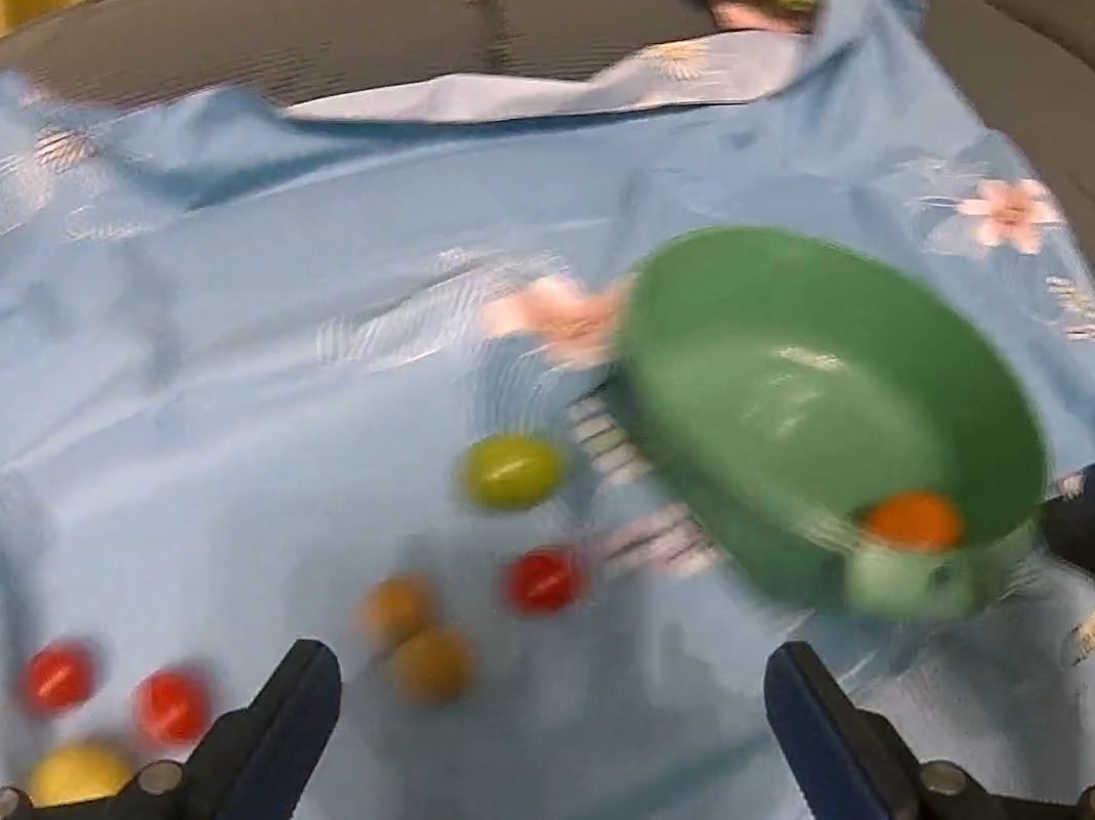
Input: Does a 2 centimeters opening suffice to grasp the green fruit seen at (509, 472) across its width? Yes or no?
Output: No.
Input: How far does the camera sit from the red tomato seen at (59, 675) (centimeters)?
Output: Roughly 17.5 centimeters from the viewpoint.
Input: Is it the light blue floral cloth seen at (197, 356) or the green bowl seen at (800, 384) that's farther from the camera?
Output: The farther one is the green bowl.
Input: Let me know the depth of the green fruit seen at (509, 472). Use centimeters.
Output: About 25.1 centimeters from the camera.
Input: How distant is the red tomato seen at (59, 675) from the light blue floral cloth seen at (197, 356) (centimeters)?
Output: About 17.3 centimeters.
